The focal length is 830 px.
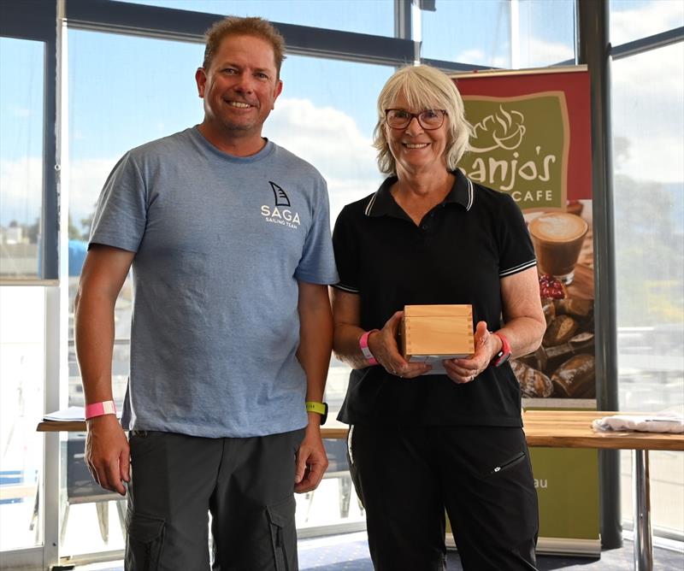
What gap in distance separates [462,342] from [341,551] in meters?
2.71

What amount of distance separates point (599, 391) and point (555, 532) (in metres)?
0.77

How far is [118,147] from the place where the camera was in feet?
13.2

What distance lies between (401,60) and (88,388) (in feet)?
10.6

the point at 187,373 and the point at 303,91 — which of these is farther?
the point at 303,91

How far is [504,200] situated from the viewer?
6.35ft

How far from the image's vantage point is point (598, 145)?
4199 mm

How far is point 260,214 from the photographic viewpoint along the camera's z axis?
68.0 inches

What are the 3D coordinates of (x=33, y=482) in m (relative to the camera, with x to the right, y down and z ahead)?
(-1.45, 0.93, 3.92)

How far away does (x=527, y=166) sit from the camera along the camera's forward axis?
3887mm

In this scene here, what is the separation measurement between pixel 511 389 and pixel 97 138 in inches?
109

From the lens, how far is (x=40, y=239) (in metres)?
3.82

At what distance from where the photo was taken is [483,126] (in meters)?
3.93

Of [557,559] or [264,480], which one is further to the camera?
[557,559]

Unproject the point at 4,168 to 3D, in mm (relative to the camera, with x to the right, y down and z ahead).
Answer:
(-1544, -534, 3805)

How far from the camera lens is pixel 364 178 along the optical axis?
4.50 m

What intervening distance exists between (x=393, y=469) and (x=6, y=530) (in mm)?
2759

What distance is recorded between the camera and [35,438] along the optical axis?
3.94 m

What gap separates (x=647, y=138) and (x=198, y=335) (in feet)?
10.7

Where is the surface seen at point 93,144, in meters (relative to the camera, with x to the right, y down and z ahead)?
(-1.19, -0.67, 3.97)

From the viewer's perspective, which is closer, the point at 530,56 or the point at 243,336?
the point at 243,336
